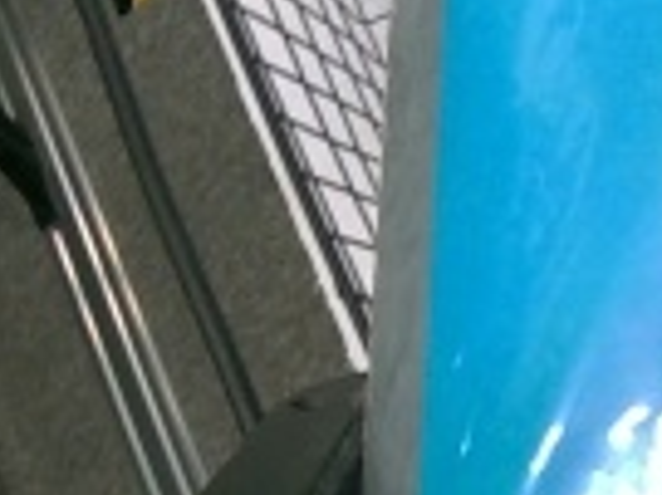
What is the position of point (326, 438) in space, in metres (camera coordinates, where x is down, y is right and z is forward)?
(0.016, 0.000, 0.089)

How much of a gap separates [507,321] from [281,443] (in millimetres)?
29

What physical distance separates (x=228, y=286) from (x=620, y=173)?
1241mm

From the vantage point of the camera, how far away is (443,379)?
69mm

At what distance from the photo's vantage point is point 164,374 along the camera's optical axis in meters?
1.349

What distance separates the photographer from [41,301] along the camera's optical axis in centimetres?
150.8

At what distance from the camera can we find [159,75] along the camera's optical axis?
4.605 feet

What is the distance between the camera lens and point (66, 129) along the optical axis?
4.940ft

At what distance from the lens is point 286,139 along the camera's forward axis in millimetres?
212

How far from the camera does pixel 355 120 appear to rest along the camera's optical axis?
0.812 feet

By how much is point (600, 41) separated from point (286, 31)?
0.178 meters

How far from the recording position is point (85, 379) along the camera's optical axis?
1.438 m

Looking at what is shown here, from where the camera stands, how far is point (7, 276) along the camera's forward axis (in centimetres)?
155.6

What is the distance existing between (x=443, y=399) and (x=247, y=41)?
16.3 cm

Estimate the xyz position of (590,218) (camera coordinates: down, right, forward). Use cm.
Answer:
(-0.2, 1.6, 6.6)

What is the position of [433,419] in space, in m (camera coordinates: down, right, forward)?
(0.011, 0.007, 0.068)

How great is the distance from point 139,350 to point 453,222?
4.383ft
